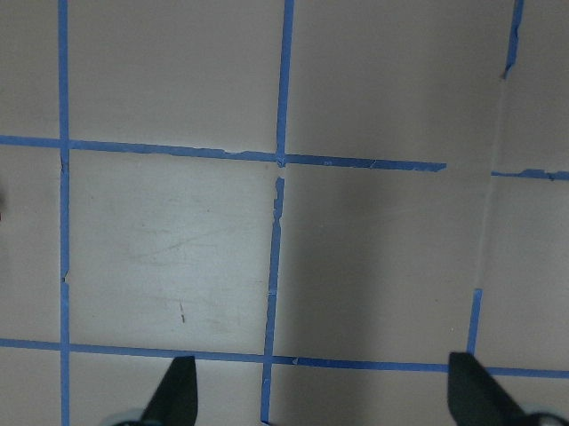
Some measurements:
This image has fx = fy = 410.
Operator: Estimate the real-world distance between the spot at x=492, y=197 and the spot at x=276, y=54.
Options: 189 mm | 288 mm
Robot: 288 mm
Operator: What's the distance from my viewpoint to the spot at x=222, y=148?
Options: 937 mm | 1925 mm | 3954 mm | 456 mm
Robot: 456 mm
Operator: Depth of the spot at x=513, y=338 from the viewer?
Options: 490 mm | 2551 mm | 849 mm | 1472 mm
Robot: 490 mm
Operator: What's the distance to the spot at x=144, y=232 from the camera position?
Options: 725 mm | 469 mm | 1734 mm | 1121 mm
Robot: 469 mm
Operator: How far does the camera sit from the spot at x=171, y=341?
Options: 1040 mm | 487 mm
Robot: 487 mm
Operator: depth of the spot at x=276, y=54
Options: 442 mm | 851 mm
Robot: 442 mm
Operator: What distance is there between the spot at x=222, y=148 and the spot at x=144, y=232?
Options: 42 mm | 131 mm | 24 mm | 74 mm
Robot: 131 mm
